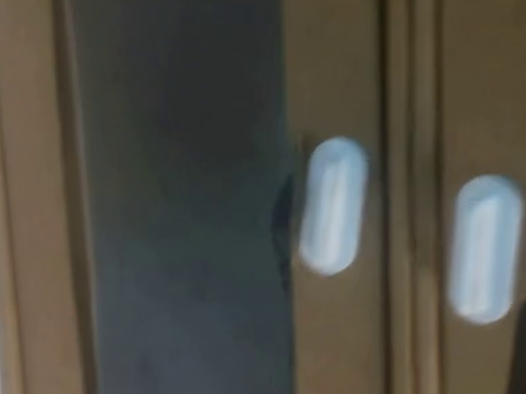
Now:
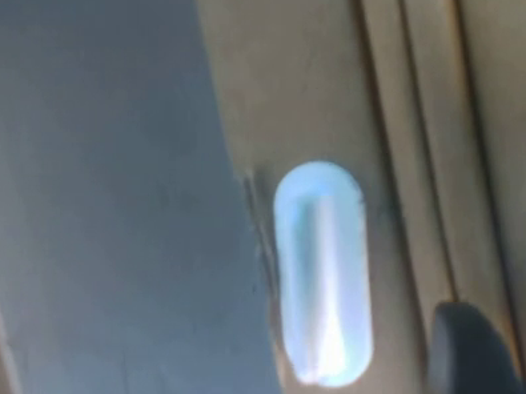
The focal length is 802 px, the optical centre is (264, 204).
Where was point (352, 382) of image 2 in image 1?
[338, 271]
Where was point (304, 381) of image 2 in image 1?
[310, 266]
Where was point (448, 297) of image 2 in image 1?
[406, 228]
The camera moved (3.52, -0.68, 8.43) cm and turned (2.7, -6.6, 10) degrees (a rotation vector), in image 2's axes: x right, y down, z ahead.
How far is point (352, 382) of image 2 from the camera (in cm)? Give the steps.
Same point in image 1: (338, 271)
Lens distortion: small
Without the rotation = (338, 271) rotated by (-2.7, 6.6, -10) degrees = (447, 288)
Disparity in x = 447 - 352 = 95 px
Pixels from centre = 447 - 264 = 183 px
Depth = (focal length * move right - pixels from centre * move ahead) / disparity = (802 * 3.52 - 183 * 8.43) / 95 = (2823.04 - 1542.69) / 95 = 1280.35 / 95 = 13.5 cm
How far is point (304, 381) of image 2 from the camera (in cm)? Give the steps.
Same point in image 1: (310, 266)
Lens distortion: small
Without the rotation = (310, 266) rotated by (-2.7, 6.6, -10) degrees = (417, 288)
Disparity in x = 417 - 304 = 113 px
Pixels from centre = 417 - 264 = 153 px
Depth = (focal length * move right - pixels from centre * move ahead) / disparity = (802 * 3.52 - 153 * 8.43) / 113 = (2823.04 - 1289.79) / 113 = 1533.25 / 113 = 13.6 cm
